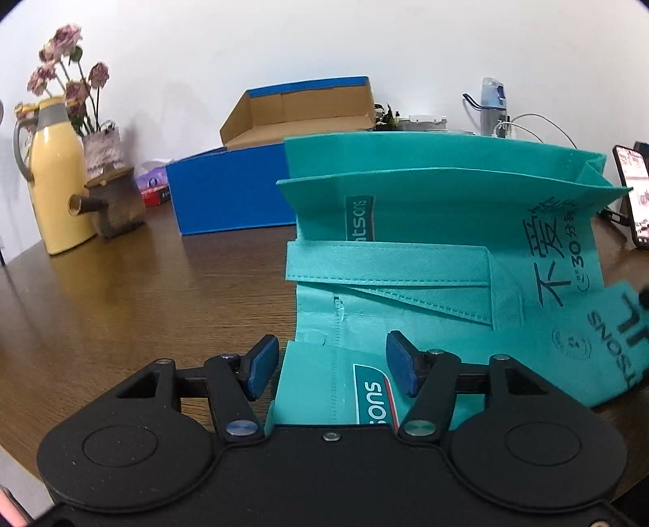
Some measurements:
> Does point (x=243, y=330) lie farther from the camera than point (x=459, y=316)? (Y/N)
Y
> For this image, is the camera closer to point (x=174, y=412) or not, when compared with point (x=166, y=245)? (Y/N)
Y
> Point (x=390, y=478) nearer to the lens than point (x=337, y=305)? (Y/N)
Y
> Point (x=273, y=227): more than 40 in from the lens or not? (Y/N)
N
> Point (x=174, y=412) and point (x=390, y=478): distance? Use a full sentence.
The vector from point (x=174, y=412) to point (x=390, y=478) has a length of 2.0 in.
